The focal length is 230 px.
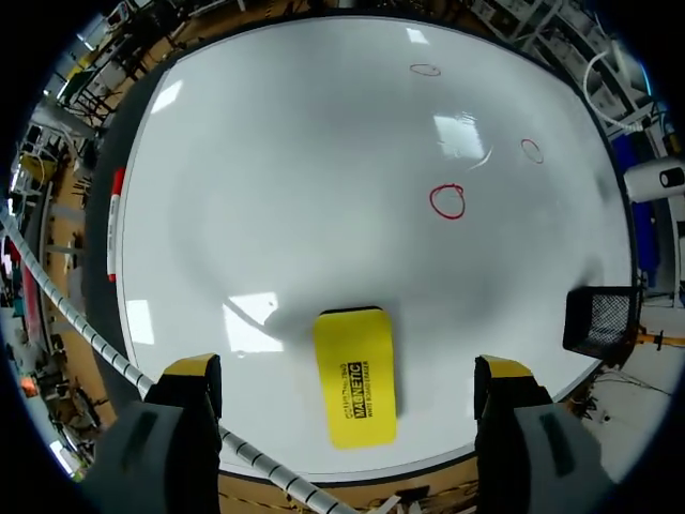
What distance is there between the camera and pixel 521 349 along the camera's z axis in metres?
0.161

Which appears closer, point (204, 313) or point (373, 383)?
point (373, 383)

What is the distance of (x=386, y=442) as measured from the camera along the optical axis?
0.127 meters

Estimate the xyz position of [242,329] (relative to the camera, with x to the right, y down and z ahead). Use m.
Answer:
(-0.082, 0.052, 0.157)

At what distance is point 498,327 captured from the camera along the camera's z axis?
0.162m

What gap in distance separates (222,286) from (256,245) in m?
0.044

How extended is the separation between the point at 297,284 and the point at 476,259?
0.144m

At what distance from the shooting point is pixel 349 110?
0.170 metres

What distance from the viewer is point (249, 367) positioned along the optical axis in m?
0.155

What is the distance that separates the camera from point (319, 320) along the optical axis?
0.440 ft

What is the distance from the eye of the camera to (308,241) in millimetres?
162

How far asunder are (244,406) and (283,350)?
0.072 m

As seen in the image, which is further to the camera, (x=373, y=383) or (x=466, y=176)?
(x=466, y=176)

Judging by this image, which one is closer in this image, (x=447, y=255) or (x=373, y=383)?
(x=373, y=383)

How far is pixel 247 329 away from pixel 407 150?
194mm

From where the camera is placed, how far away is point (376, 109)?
0.171 m

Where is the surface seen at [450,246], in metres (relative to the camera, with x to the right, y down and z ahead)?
(0.080, -0.012, 0.165)

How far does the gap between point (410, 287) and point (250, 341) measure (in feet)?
0.423

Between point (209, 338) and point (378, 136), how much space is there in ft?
0.728

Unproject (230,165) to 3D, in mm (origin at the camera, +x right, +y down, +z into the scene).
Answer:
(-102, -84, 164)

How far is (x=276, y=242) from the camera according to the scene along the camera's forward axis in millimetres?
161
